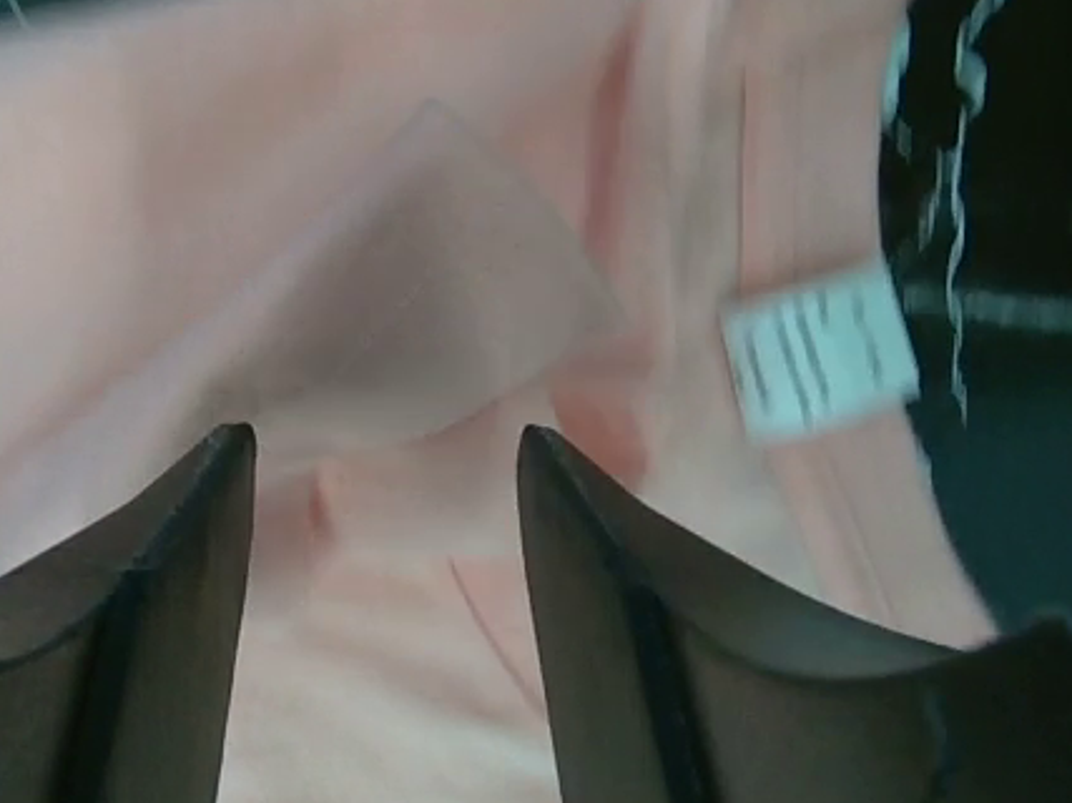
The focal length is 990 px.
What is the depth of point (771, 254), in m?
0.188
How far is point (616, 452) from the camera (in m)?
0.192
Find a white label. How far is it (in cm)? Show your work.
Pixel: (822, 352)
Endpoints: (737, 380), (903, 331)
Size in pixels = √((903 - 737)² + (380 - 331)²) = 173 px
Physical size ≈ 3.3 cm
Distance = focal length · physical size / size in pixels = 990 · 3.3 / 173 = 18.9 cm
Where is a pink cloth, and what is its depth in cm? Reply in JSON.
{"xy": [392, 199], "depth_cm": 18.8}
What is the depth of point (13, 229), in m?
0.201
